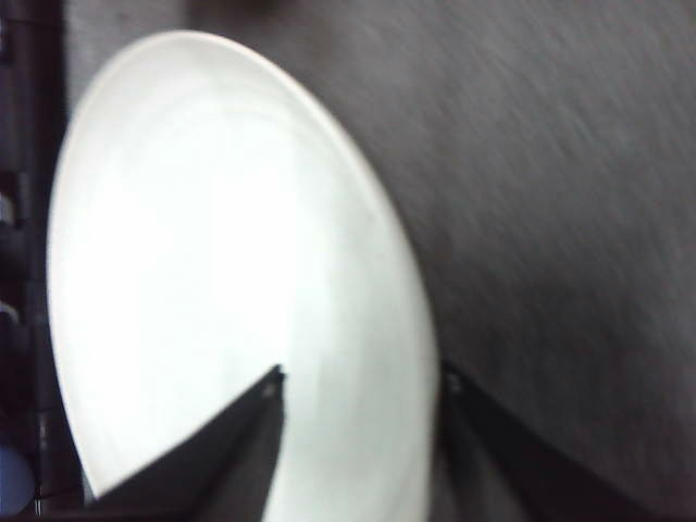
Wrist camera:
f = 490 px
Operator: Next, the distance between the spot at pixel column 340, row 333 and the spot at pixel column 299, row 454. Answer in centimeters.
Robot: About 4.8 cm.
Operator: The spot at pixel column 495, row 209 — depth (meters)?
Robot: That's 0.127 m.
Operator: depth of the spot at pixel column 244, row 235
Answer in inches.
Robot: Around 7.0 in.
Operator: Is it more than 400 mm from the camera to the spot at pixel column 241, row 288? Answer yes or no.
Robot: no
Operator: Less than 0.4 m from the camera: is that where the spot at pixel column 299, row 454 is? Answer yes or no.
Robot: yes
